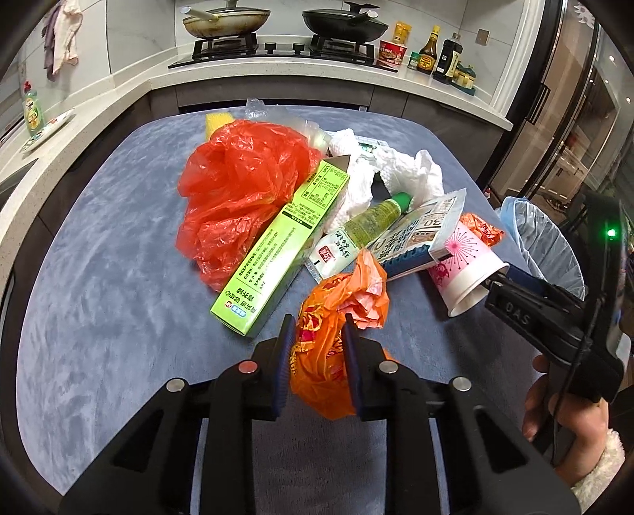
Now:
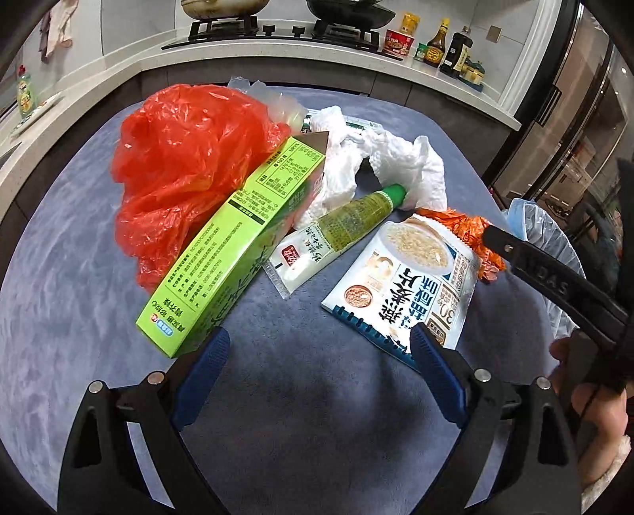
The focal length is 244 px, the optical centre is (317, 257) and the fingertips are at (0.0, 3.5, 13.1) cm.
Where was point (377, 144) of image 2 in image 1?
[386, 161]
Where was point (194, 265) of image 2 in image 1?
[261, 261]
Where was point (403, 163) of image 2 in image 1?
[408, 175]
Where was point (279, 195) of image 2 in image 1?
[320, 206]
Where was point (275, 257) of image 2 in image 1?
[314, 256]
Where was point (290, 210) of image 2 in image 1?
[326, 218]
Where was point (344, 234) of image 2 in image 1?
[365, 235]
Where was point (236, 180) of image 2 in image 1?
[288, 195]
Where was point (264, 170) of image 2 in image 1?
[306, 187]
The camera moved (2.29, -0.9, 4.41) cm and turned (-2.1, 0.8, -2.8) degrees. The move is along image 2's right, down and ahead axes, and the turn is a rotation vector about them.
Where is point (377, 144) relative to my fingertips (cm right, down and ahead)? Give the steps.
Match in image 1: (386, 161)
Lens distortion: too large to triangulate
Depth ≈ 18.9 cm
Right of the camera ≈ 5.1 cm
Down from the camera ≈ -9.7 cm
From the fingertips = (right, down, depth) - fingertips = (5.1, -9.7, 18.9) - (0.0, 3.5, 13.1) = (5.1, -13.2, 5.8) cm
Is that point where the fingertips would close? no
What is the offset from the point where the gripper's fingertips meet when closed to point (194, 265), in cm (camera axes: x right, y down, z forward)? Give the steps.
Match in image 1: (261, 261)
Lens distortion: too large to triangulate
Depth ≈ 11.1 cm
Right of the camera ≈ -6.1 cm
Down from the camera ≈ 0.4 cm
From the fingertips = (right, down, depth) - fingertips = (-6.1, 0.4, 11.1) - (0.0, 3.5, 13.1) = (-6.1, -3.1, -2.0) cm
Is that point where the fingertips would close? no
